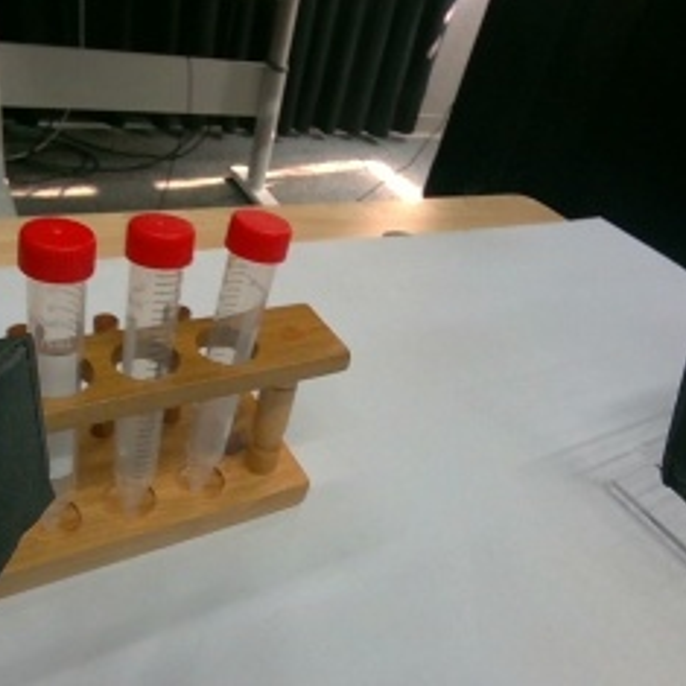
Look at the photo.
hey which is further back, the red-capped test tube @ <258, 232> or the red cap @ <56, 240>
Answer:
the red-capped test tube
